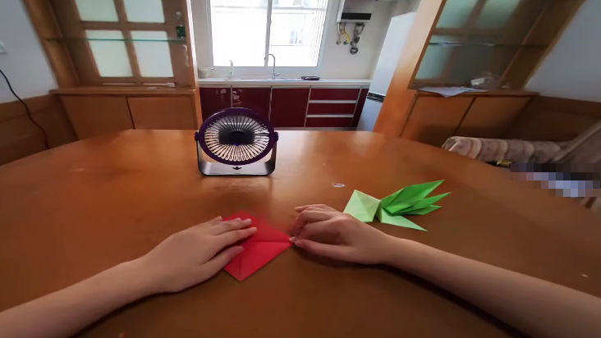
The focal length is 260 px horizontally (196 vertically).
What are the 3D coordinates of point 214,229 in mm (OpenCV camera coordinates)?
(-105, 99, 302)

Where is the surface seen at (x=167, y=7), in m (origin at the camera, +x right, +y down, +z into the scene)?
(-0.783, -1.265, 1.484)

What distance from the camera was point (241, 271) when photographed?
0.930 feet

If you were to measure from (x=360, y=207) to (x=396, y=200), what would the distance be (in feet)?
0.194

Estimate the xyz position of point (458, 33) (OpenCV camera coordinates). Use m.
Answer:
(0.993, -1.169, 2.020)

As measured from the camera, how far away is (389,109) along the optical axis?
6.967ft

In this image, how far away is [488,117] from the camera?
2.211 m

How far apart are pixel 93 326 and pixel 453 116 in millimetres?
2370

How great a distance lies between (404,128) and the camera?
209.2 centimetres

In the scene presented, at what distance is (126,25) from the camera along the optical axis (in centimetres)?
152.6

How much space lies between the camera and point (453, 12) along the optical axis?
188.7 cm

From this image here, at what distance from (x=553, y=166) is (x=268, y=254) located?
2.281 metres

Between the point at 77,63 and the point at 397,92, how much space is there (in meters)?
2.209

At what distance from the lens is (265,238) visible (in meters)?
0.341

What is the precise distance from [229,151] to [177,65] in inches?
64.12

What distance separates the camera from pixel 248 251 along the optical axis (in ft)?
1.023

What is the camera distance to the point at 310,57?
340.3 cm
